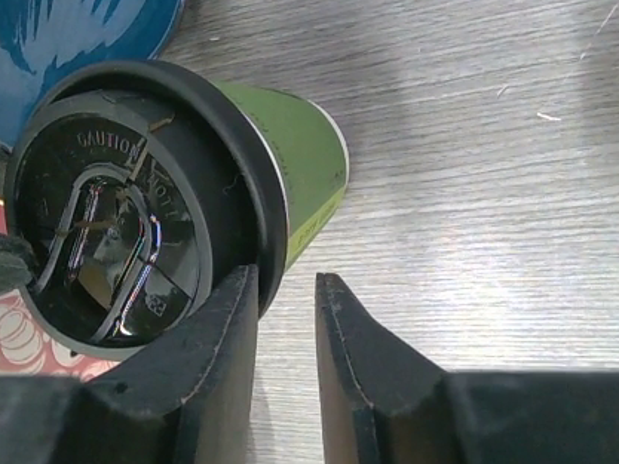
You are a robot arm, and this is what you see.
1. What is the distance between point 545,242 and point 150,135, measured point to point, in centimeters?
about 16.2 cm
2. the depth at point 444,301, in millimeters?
about 251 mm
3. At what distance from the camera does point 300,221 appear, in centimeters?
about 16.5 cm
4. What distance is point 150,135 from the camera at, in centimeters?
about 13.7 cm
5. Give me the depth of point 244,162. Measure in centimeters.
about 14.1 cm
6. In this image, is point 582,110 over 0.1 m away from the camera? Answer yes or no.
yes
